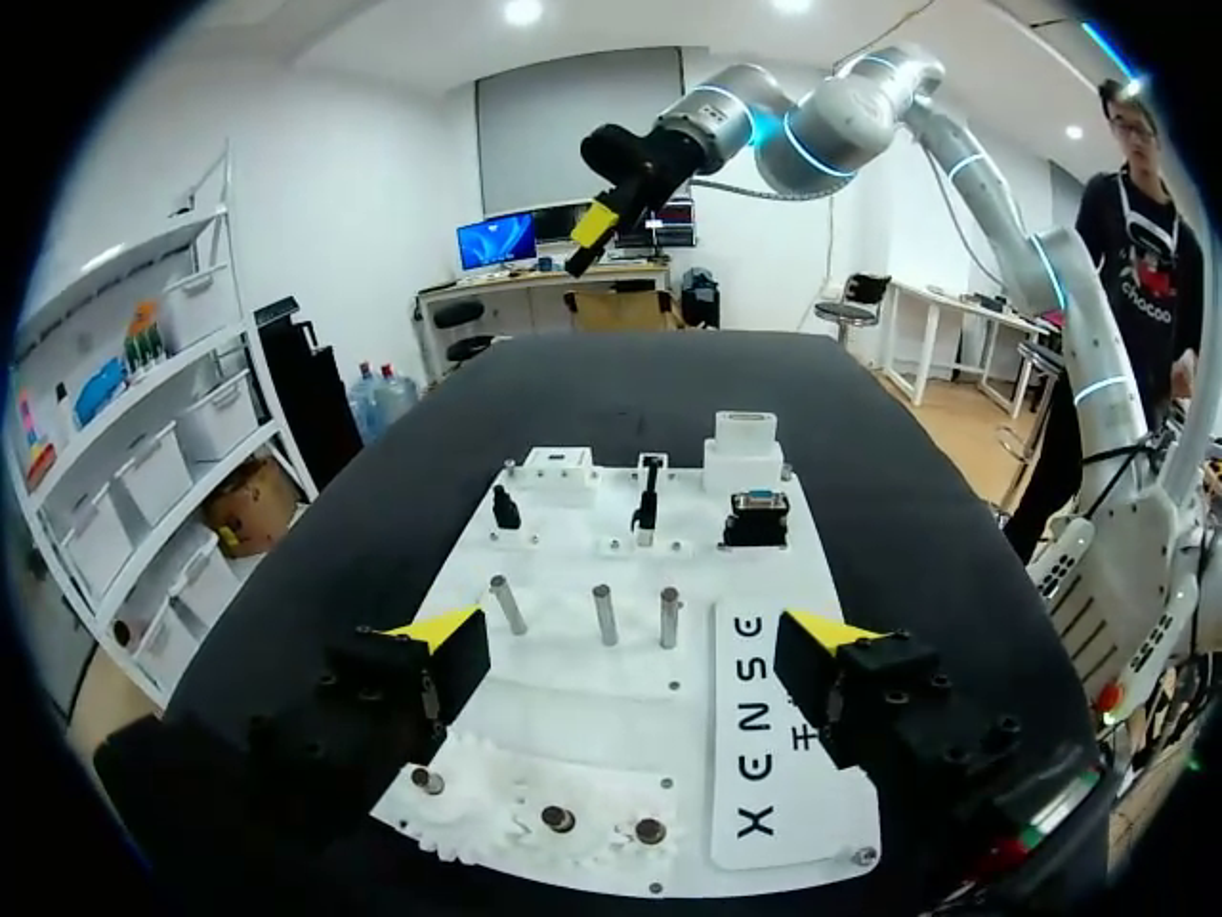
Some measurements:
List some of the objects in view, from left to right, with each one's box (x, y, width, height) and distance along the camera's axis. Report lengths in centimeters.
- water bottle: [348, 363, 34, 82], 163.3 cm
- white assembly board: [372, 443, 508, 455], 15.5 cm
- water bottle: [376, 363, 42, 67], 167.9 cm
- white desk: [412, 264, 258, 118], 218.9 cm
- computer monitor: [456, 214, 81, 57], 250.4 cm
- metal peg: [491, 575, 36, 61], 18.0 cm
- metal peg: [592, 585, 27, 61], 17.6 cm
- metal peg: [661, 586, 19, 64], 16.6 cm
- black stool: [813, 273, 79, 73], 179.9 cm
- white desk: [882, 281, 162, 135], 216.5 cm

